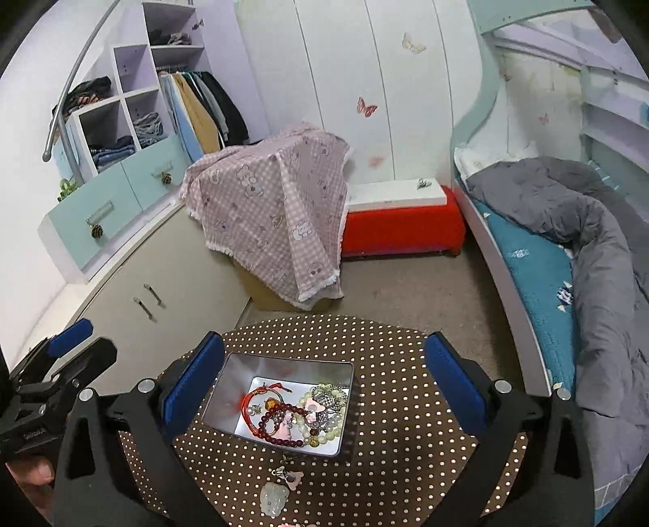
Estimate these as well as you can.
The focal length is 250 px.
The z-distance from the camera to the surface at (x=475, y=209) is 104.2 centimetres.
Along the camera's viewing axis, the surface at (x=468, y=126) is 114.3 centimetres out.
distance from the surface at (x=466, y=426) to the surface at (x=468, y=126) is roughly 161.4 centimetres
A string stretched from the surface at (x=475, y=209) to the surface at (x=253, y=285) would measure 120.3 centimetres.
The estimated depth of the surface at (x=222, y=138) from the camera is 116.9 centimetres.
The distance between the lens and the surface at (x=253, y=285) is 129.4 centimetres.
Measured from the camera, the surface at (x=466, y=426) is 6.2 centimetres away.
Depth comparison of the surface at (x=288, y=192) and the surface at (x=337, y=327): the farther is the surface at (x=288, y=192).
